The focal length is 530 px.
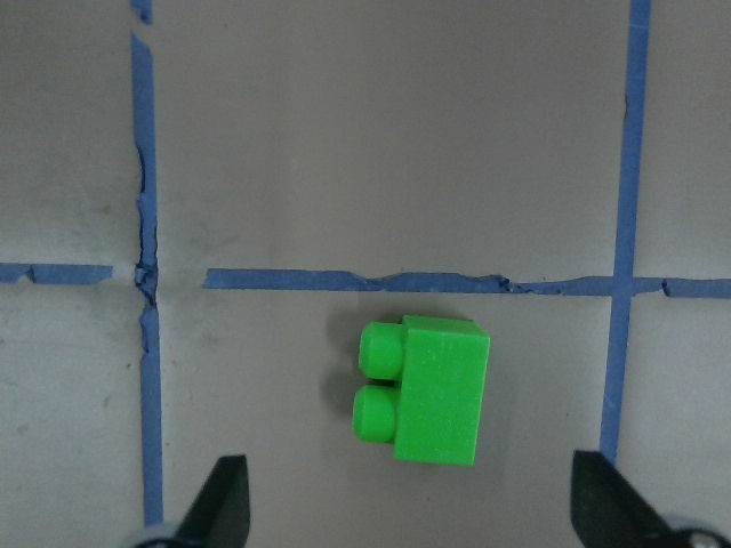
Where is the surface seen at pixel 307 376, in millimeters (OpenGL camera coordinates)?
(-31, -53, -276)

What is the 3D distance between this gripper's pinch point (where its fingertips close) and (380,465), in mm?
131

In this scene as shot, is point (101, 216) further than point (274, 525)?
No

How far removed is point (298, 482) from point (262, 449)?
1.05 inches

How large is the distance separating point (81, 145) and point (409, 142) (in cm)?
16.0

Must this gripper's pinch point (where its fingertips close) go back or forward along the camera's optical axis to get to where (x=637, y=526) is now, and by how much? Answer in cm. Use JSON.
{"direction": "back", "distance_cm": 5.0}

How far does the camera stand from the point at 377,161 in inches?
10.35

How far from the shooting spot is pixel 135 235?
0.264m

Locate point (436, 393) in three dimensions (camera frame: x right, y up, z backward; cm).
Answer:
(3.2, -5.5, -24.3)

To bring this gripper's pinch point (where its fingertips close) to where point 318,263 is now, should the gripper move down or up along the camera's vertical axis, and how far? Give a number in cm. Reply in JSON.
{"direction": "up", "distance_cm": 6.3}

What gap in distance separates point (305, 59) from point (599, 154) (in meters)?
0.152

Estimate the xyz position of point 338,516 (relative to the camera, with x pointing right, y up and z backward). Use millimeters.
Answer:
(-16, -131, -286)

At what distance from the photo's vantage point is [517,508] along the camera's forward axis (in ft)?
0.946

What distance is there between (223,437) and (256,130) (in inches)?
6.24

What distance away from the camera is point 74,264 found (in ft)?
0.869

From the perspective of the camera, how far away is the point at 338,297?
27.1cm

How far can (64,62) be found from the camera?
252mm

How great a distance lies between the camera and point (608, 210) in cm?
27.0

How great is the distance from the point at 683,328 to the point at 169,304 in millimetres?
267

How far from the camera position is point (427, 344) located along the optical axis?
0.788ft

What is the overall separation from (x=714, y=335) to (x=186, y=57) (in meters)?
0.303

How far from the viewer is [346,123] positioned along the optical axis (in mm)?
260

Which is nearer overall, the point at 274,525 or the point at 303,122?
the point at 303,122

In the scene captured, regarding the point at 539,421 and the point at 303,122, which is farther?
the point at 539,421

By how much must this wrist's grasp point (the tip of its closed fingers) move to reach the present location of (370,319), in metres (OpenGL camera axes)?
(-0.010, 0.035, -0.113)
